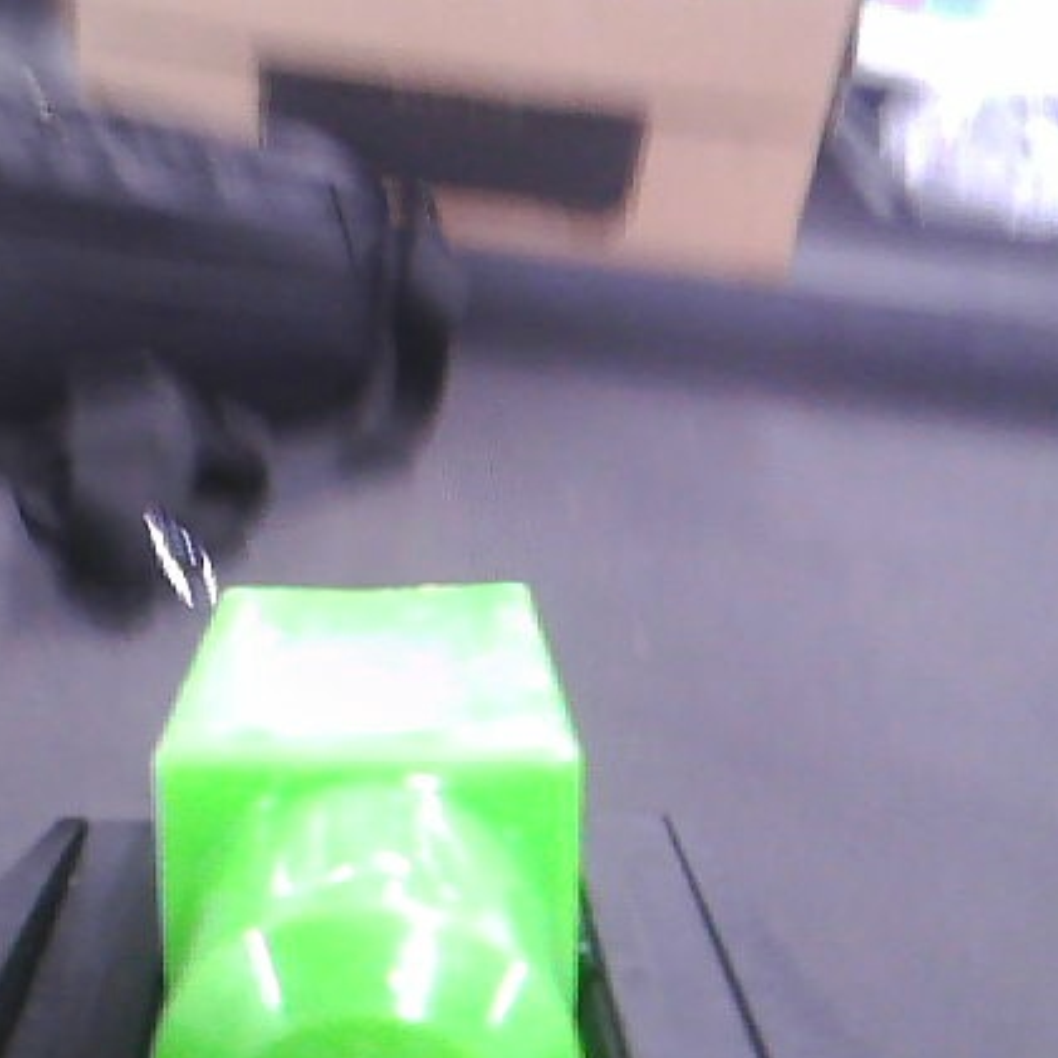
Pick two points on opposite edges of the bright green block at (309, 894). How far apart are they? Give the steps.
Actual size: about 3.0 cm
Edges: (163, 893), (578, 896)
Size in the image = sqrt((578 - 163)^2 + (896 - 893)^2) = 415 px
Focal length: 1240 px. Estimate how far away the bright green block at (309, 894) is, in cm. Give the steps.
Depth = focal length * actual size / size in the image = 1240 * 3.0 / 415 = 9.0 cm
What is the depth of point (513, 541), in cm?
64.5
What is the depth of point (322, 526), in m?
0.64
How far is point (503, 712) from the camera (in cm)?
9.5
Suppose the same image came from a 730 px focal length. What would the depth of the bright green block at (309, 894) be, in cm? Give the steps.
Depth = focal length * actual size / size in the image = 730 * 3.0 / 415 = 5.3 cm
